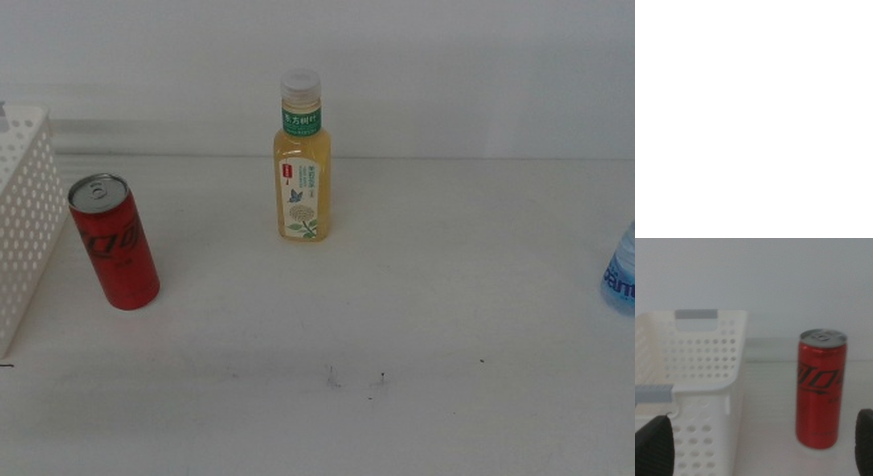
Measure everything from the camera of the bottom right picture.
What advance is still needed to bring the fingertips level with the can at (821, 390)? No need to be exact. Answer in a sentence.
For the fingertips to be even with the can at (821, 390), the arm must advance 20 cm.
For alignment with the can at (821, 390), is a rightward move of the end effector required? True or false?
true
